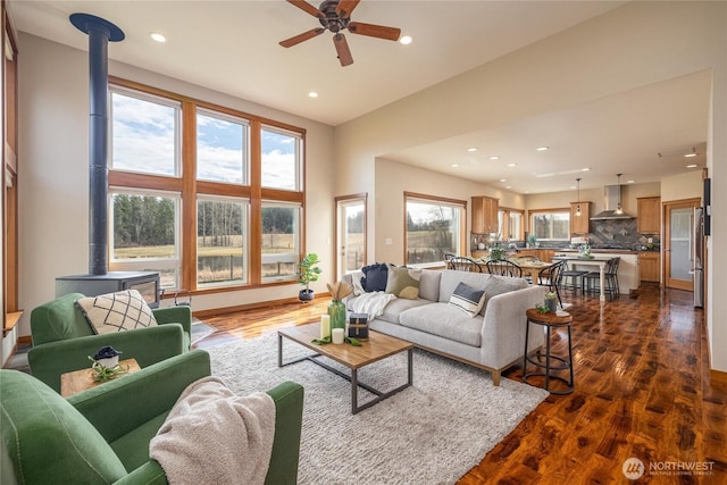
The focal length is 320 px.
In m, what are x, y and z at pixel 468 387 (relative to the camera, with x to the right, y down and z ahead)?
(0.89, 1.23, 2.72)

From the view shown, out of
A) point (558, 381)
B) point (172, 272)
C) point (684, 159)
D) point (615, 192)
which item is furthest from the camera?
point (615, 192)

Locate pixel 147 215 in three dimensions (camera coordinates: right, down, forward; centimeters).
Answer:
(-323, -41, 479)

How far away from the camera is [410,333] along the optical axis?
135 inches

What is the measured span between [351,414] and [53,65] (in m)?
5.39

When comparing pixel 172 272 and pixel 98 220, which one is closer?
pixel 98 220

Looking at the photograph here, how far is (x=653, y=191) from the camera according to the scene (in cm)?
873

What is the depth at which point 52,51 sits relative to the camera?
13.1 feet

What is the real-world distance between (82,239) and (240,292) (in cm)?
228

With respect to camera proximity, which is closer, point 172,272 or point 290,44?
point 290,44

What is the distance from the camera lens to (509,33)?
371 centimetres

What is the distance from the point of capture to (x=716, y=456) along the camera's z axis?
6.25 feet

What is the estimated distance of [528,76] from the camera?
13.1 feet

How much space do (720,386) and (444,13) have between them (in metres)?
4.28

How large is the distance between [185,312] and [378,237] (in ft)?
12.3

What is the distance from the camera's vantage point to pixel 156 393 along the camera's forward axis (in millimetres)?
1480

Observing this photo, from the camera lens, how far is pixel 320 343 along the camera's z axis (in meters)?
2.77

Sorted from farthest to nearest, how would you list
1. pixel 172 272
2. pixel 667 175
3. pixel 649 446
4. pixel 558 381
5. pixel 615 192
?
pixel 615 192, pixel 667 175, pixel 172 272, pixel 558 381, pixel 649 446

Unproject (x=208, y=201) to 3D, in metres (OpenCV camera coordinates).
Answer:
(-2.60, -0.69, 5.38)

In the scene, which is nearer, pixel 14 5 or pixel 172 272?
pixel 14 5

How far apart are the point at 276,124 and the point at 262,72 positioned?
4.78 feet

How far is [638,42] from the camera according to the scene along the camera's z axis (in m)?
3.20

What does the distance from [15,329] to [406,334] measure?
453cm
